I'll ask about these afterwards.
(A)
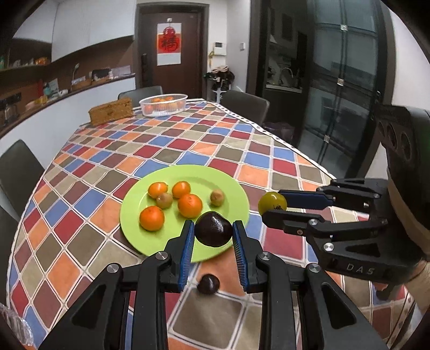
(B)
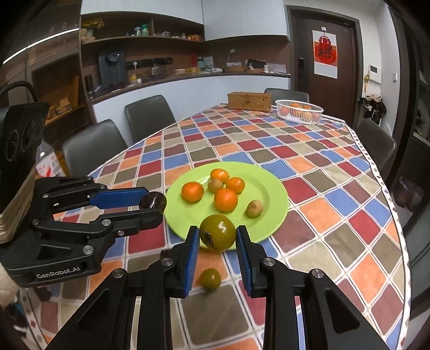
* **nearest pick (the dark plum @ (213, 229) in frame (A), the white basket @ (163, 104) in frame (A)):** dark plum
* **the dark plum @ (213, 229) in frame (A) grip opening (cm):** 2.9
